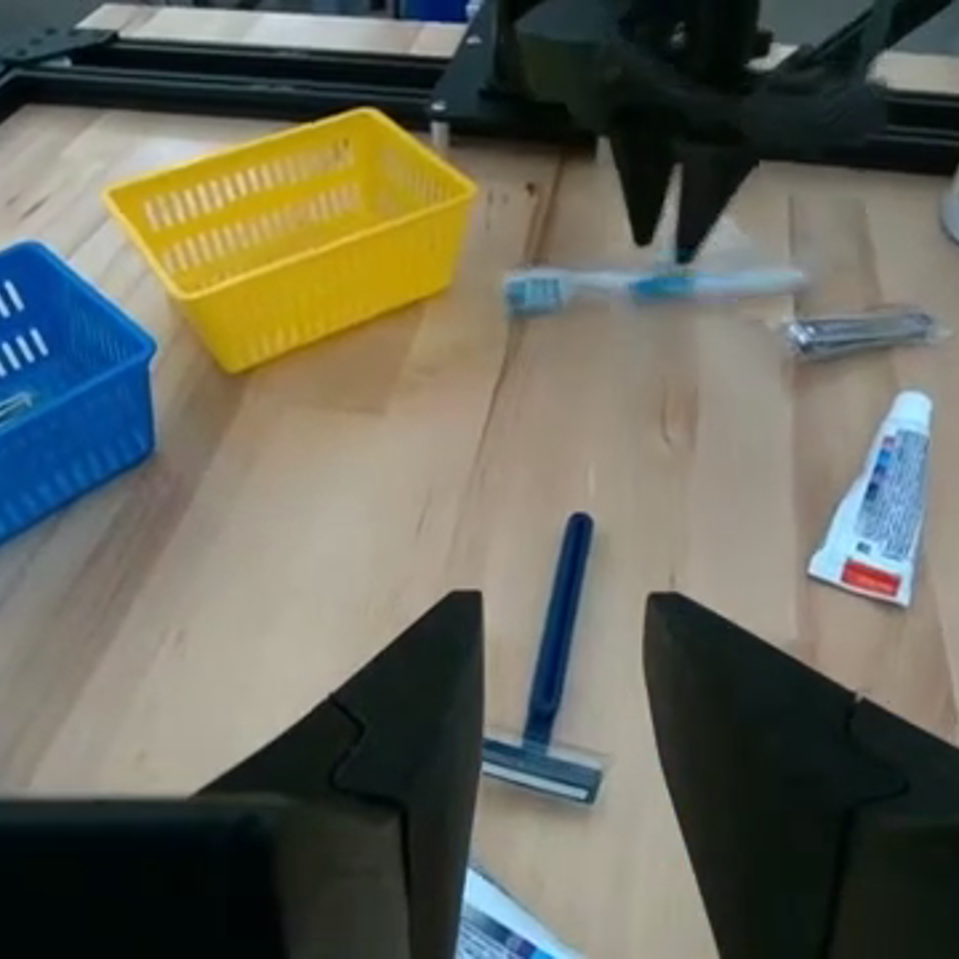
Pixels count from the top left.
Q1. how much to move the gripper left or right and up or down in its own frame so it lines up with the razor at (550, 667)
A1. 1.0 cm right, then 10.4 cm down

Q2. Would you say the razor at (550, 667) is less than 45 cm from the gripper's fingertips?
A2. yes

